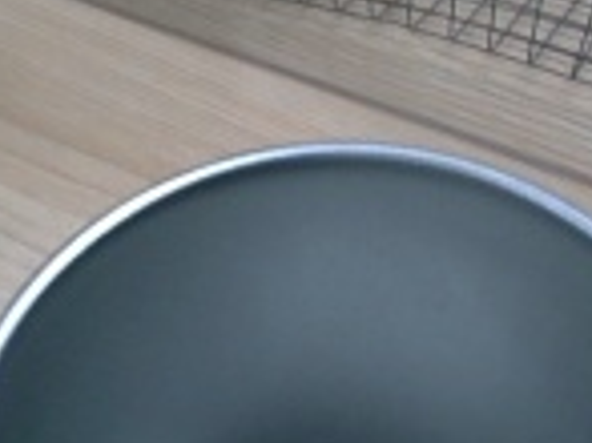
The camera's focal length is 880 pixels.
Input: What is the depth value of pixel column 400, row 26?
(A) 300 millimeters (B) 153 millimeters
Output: A
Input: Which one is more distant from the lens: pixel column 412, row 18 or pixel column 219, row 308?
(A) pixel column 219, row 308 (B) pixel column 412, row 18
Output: B
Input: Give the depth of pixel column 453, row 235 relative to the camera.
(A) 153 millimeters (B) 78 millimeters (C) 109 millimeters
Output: C
